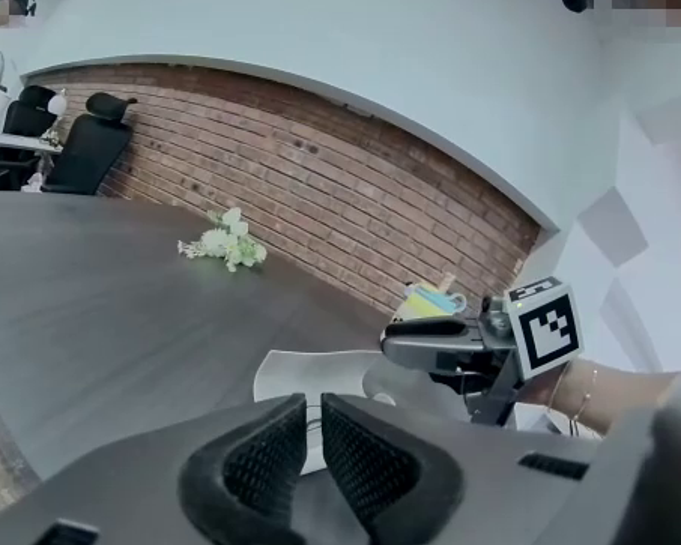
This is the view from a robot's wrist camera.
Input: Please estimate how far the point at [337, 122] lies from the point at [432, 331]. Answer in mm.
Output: They're about 913mm apart.
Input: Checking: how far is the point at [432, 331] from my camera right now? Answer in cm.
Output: 27.1cm or so.
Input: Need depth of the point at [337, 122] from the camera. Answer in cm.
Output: About 85.4cm from the camera.
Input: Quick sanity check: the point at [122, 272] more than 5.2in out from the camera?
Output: yes
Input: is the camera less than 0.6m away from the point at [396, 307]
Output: no
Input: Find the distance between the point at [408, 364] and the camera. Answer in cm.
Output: That's 22.3cm.
